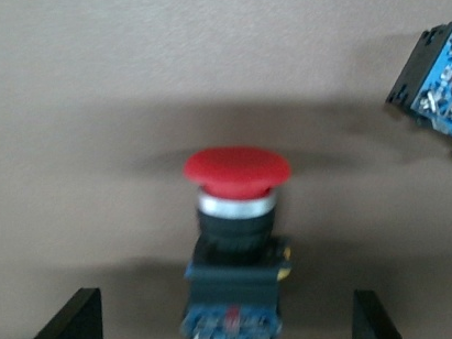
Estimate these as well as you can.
fingertips to the red button at column 231, row 172 under 2.7 in?
Yes
